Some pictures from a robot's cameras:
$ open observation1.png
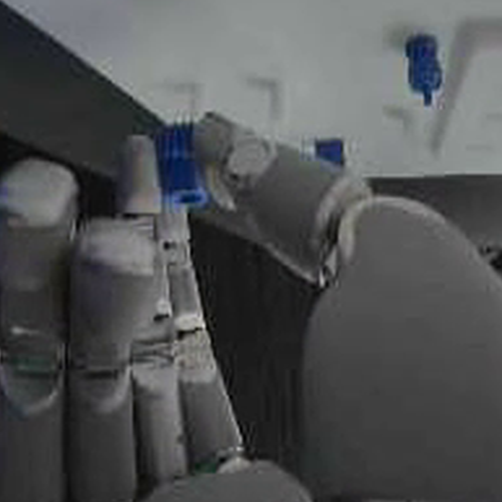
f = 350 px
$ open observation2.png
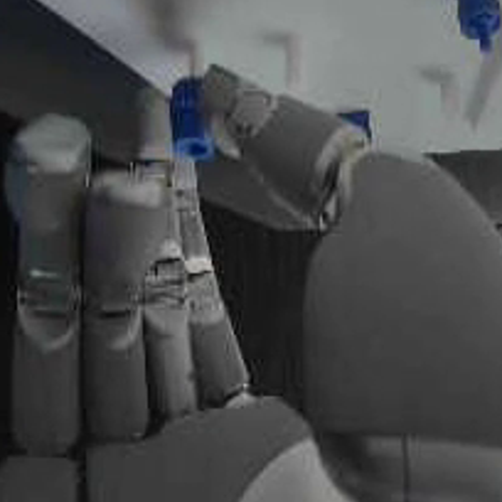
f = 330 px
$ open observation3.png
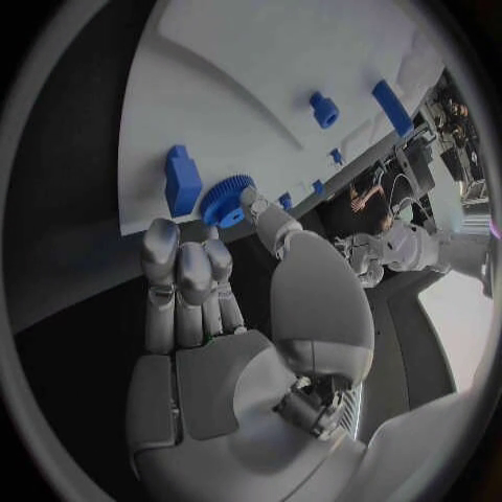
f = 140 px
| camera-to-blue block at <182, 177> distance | 0.056 m |
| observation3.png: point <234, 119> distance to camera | 0.065 m |
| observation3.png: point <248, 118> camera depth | 0.068 m |
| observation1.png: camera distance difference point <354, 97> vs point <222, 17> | 0.049 m |
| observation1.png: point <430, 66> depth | 0.120 m |
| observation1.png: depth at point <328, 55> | 0.142 m |
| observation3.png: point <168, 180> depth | 0.064 m |
